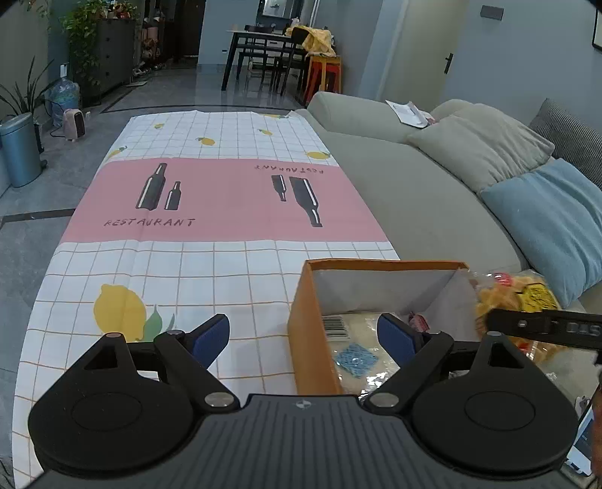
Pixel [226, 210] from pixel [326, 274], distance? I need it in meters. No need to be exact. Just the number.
0.27
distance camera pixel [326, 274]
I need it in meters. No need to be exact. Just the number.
0.28
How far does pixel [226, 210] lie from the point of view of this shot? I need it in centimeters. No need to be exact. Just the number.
48
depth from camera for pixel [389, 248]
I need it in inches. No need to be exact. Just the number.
19
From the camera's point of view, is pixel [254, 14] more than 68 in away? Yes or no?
yes
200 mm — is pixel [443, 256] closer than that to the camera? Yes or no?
no
